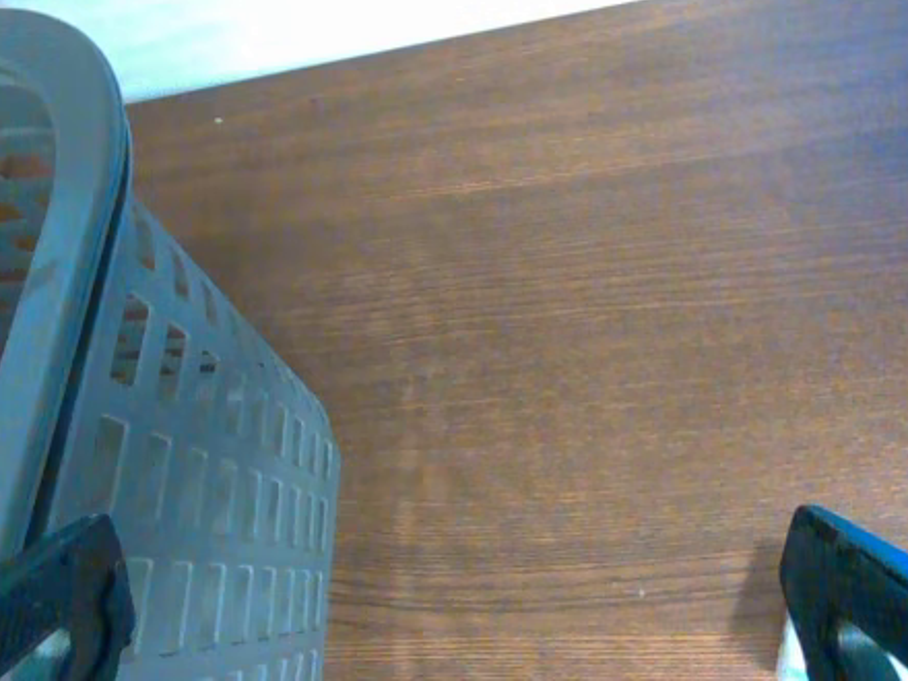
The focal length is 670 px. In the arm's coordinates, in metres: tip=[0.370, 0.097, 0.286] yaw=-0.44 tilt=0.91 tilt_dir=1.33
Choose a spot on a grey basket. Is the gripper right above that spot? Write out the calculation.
Grey basket: at (40, 384)
Going straight down, the gripper lands at: (590, 598)
Gap right in the image: about -0.094 m
Gap up in the image: about 0.035 m
Image right, in the arm's axes = (cos(yaw), sin(yaw)) = (cos(-0.44), sin(-0.44)) = (0.905, -0.426)
Image up, in the arm's axes = (-sin(yaw), cos(yaw)) = (0.426, 0.905)
Move = gap right * image right + gap up * image up = -0.094 * (0.905, -0.426) + 0.035 * (0.426, 0.905) = (-0.070, 0.072) m
Goal = tip + move = (0.370, 0.097) + (-0.070, 0.072) = (0.300, 0.169) m
Distance to move = sqrt((-0.070)^2 + 0.072^2) = 0.100 m
Lined up (within 0.02 m)? 0.100 >= 0.02, so no
